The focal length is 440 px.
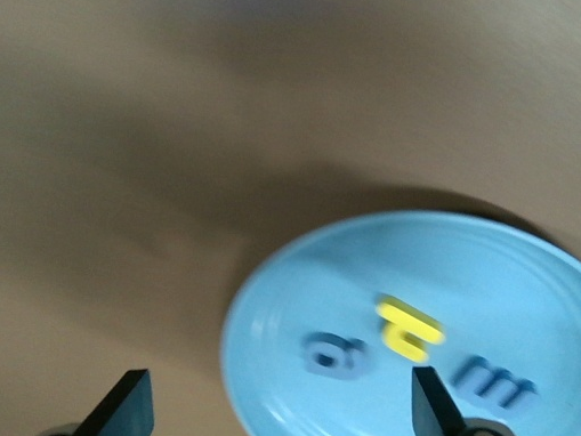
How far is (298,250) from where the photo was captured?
0.194 metres

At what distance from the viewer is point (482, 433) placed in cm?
10.4

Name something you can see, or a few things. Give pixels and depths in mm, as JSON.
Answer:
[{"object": "blue plate", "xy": [538, 281], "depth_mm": 189}, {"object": "yellow letter", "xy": [406, 329], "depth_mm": 209}]

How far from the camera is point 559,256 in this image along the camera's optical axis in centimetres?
16.2

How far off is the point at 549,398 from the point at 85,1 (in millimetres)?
288

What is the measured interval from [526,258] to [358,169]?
0.268ft

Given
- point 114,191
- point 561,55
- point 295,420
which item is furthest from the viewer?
point 295,420

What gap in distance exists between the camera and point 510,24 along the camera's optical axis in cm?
15.7

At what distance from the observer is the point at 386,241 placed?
0.199 meters

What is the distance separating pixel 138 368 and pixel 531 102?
0.874ft

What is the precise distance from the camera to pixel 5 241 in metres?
0.269

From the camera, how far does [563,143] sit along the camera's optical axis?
16.9 cm

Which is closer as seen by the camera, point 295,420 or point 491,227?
point 491,227

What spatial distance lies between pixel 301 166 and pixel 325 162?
1.1cm

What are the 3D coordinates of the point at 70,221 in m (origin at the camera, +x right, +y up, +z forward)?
(-0.122, -0.002, 0.250)

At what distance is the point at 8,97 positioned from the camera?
0.741ft

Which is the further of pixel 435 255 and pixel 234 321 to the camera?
pixel 234 321

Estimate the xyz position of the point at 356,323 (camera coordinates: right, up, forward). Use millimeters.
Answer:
(34, -54, 225)
